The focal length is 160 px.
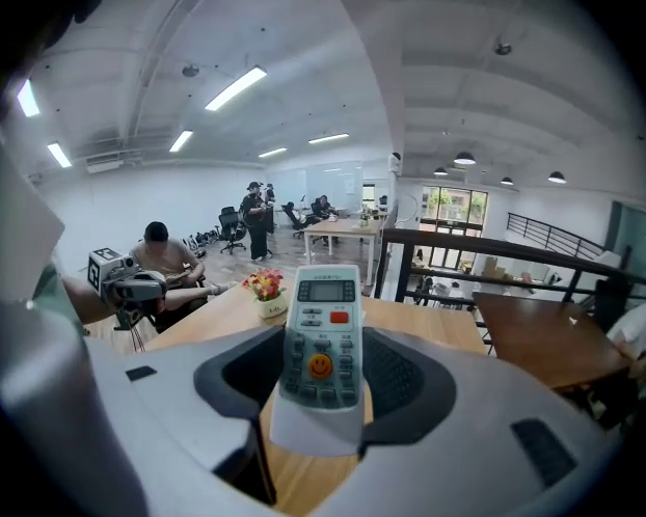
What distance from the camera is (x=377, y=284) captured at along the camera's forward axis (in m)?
0.99

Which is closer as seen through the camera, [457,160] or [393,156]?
[393,156]

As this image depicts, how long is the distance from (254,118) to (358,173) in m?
3.51

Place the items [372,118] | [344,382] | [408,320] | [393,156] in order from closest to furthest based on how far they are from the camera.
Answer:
[344,382] → [408,320] → [393,156] → [372,118]

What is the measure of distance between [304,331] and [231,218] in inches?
155.76

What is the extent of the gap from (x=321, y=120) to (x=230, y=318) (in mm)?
5317

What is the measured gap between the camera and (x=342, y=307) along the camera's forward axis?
0.333 ft

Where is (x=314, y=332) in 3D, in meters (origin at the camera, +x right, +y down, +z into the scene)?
(-0.006, 0.049, 0.097)

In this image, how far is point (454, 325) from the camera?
0.47 m

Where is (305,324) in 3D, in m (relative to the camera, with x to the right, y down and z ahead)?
(-0.011, 0.044, 0.099)

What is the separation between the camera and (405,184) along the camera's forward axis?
5736 millimetres

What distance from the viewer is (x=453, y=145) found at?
142.89 inches

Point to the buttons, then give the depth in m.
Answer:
[322, 343], 0.093 m

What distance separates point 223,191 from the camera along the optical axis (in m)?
4.60

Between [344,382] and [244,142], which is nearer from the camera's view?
[344,382]

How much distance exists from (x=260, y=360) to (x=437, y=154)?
25.215 ft

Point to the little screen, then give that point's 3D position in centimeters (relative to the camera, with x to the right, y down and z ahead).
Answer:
(323, 291), at (0.0, 2.3, 10.8)

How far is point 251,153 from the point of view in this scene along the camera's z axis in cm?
490.5

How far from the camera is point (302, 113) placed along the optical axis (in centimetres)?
325.3
